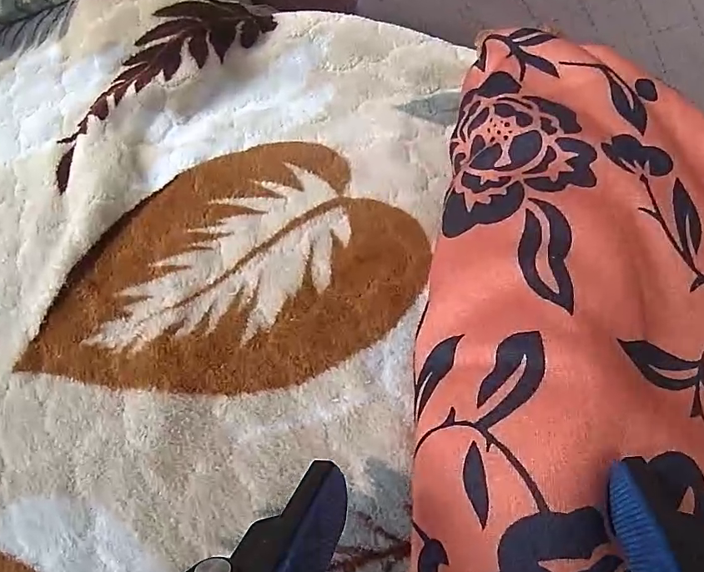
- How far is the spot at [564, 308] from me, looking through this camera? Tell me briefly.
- It's roughly 12.8 centimeters from the lens.
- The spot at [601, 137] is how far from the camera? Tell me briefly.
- 15.8 centimeters, roughly.
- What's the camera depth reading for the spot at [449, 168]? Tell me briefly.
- Close to 23.1 centimeters.
